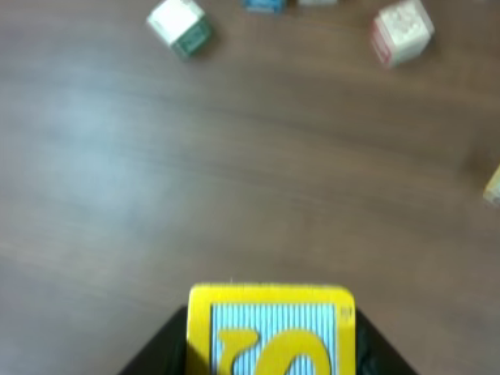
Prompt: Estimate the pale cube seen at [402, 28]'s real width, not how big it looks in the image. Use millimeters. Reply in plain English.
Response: I'd say 43 mm.

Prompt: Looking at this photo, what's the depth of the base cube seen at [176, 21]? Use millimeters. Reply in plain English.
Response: The base cube seen at [176, 21] sits about 320 mm away.

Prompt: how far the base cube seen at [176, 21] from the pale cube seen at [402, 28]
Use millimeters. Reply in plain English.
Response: ~166 mm

